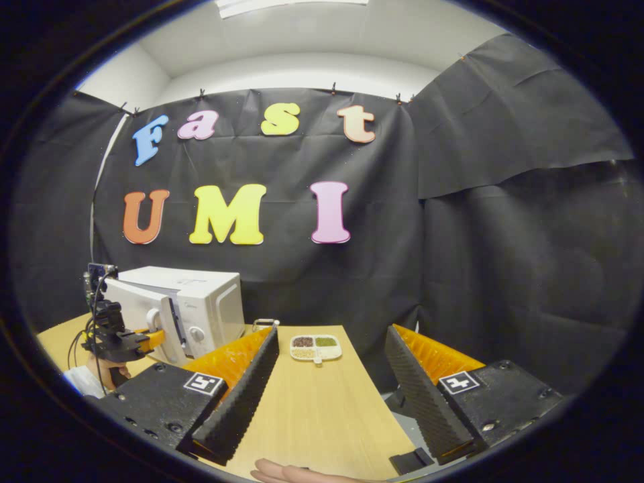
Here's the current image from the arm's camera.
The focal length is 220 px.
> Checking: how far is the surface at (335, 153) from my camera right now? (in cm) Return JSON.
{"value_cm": 94.7}
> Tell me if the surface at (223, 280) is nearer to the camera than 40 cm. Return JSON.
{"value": false}
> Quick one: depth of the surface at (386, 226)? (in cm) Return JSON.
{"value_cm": 93.2}
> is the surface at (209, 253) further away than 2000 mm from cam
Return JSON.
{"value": false}
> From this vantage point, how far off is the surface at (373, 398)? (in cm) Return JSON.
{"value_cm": 35.0}
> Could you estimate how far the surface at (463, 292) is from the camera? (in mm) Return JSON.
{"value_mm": 622}
